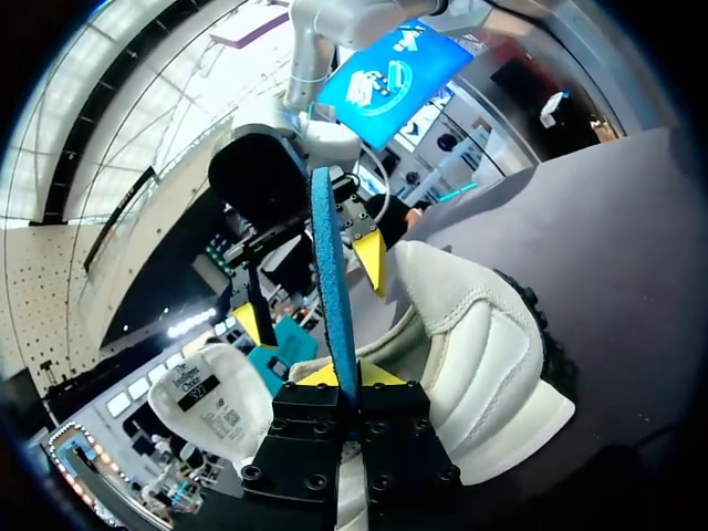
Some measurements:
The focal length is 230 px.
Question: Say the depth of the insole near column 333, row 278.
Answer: Around 8.0 centimeters.

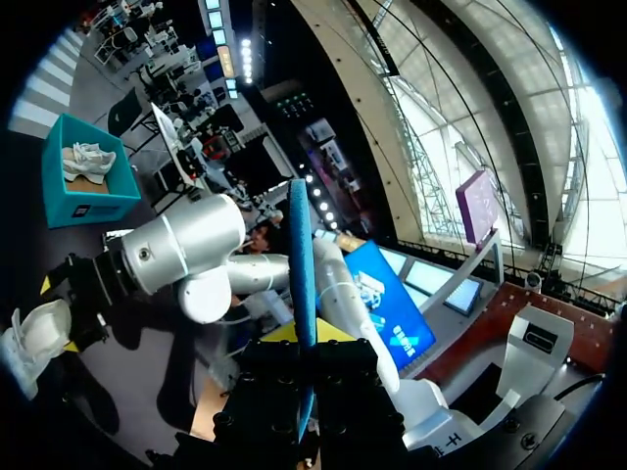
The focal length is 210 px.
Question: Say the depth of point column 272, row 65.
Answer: Around 461.7 centimeters.

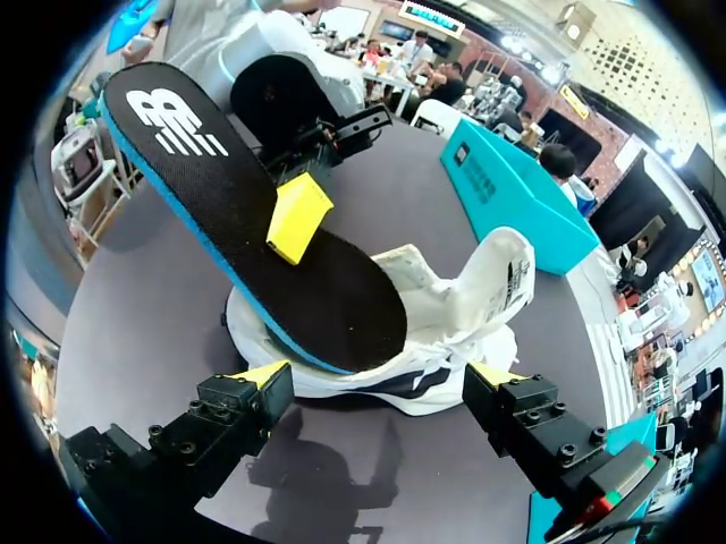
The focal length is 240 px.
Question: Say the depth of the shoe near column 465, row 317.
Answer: Around 16.9 centimeters.

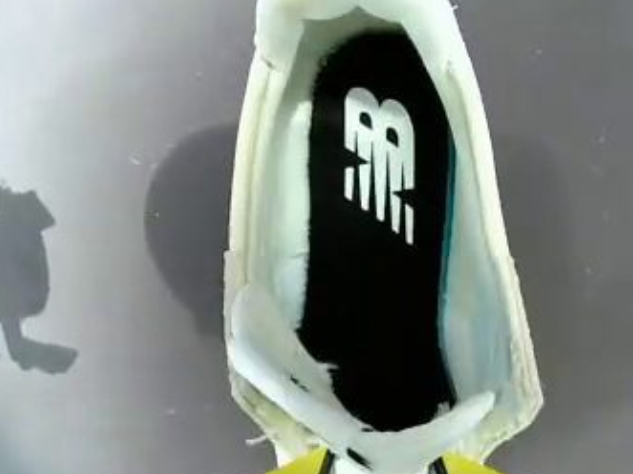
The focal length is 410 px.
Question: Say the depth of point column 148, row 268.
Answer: Around 21.8 centimeters.

